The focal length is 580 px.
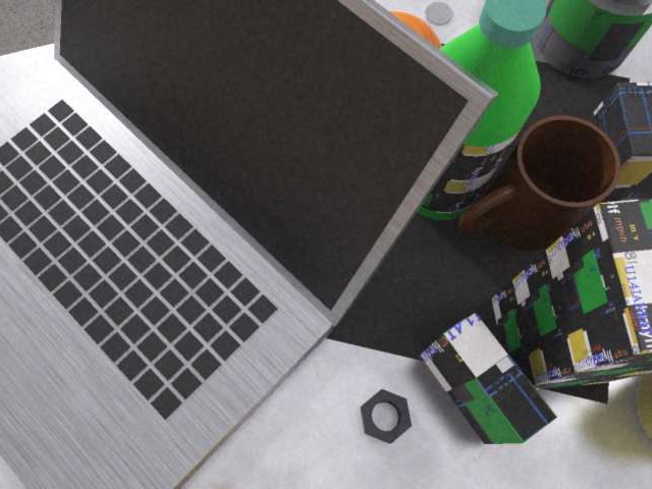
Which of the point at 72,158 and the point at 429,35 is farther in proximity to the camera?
the point at 72,158

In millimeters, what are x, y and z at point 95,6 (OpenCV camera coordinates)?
(-176, -182, 439)

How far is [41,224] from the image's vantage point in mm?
453

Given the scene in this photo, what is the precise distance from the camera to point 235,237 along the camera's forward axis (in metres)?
0.451

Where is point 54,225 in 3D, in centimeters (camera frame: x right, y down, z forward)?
(-21.4, -1.5, 45.4)

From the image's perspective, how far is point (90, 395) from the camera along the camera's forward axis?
0.411m

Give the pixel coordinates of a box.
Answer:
(633,291)

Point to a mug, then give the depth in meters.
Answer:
[558, 171], 0.455 meters

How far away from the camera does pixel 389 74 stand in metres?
0.311

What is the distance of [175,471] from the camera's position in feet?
1.294

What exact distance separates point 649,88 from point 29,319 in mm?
486

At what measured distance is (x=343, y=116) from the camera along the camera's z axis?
34.1 cm

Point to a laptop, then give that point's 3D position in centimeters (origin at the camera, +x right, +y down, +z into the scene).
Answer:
[166, 223], at (-12.6, -1.6, 45.5)

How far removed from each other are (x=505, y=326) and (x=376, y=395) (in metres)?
0.106

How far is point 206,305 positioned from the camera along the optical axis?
1.421 ft

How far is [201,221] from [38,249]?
127mm

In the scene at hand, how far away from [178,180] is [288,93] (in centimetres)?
15.0

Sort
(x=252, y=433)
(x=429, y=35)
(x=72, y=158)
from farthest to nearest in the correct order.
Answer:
1. (x=72, y=158)
2. (x=429, y=35)
3. (x=252, y=433)

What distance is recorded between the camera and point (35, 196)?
46.1 centimetres
